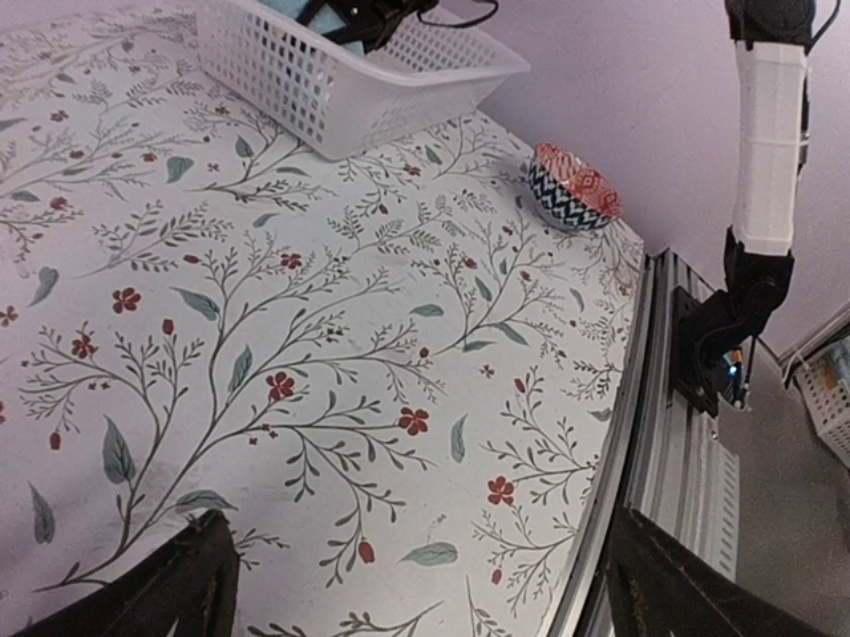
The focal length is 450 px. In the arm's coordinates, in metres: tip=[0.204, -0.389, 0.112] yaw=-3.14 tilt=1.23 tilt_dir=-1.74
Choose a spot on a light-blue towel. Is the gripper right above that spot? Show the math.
Light-blue towel: at (326, 20)
Where the gripper would land: (312, 587)
Gap right in the picture ~ -0.087 m, ignoring height (the point only appears right of the landing spot because of the viewpoint)
Gap up in the picture ~ 0.364 m
Picture right, in the arm's axes = (cos(yaw), sin(yaw)) = (cos(-3.14), sin(-3.14)) = (-1.000, -0.002)
Picture up, in the arm's axes = (-sin(yaw), cos(yaw)) = (0.002, -1.000)
Move = gap right * picture right + gap up * picture up = -0.087 * (-1.000, -0.002) + 0.364 * (0.002, -1.000) = (0.088, -0.364) m
New position = tip + move = (0.204, -0.389) + (0.088, -0.364) = (0.292, -0.753) m
Distance to move = sqrt(0.088**2 + (-0.364)**2) = 0.374 m
Lined up (within 0.02 m)? 0.374 >= 0.02, so no
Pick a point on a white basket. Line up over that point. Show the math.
White basket: at (347, 102)
Where the gripper would land: (312, 587)
Gap right in the picture ~ -0.043 m, ignoring height (the point only appears right of the landing spot because of the viewpoint)
Gap up in the picture ~ 0.288 m
Picture right, in the arm's axes = (cos(yaw), sin(yaw)) = (cos(-3.14), sin(-3.14)) = (-1.000, -0.002)
Picture up, in the arm's axes = (-sin(yaw), cos(yaw)) = (0.002, -1.000)
Move = gap right * picture right + gap up * picture up = -0.043 * (-1.000, -0.002) + 0.288 * (0.002, -1.000) = (0.044, -0.288) m
New position = tip + move = (0.204, -0.389) + (0.044, -0.288) = (0.248, -0.677) m
Distance to move = sqrt(0.044**2 + (-0.288)**2) = 0.291 m
Lined up before moving (within 0.02 m)? 0.291 >= 0.02, so no
